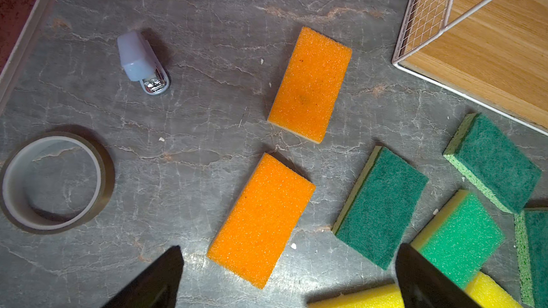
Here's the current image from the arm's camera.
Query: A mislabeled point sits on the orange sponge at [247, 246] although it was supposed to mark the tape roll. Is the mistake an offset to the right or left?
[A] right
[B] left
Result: A
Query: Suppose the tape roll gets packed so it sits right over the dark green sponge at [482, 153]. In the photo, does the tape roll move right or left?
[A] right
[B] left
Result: A
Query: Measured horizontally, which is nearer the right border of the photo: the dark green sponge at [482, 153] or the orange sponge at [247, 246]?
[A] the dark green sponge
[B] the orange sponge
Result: A
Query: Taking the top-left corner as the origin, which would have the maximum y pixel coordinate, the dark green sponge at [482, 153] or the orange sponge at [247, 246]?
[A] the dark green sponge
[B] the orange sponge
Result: B
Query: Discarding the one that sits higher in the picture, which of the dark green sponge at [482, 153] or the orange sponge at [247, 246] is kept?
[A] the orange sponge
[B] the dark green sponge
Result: A
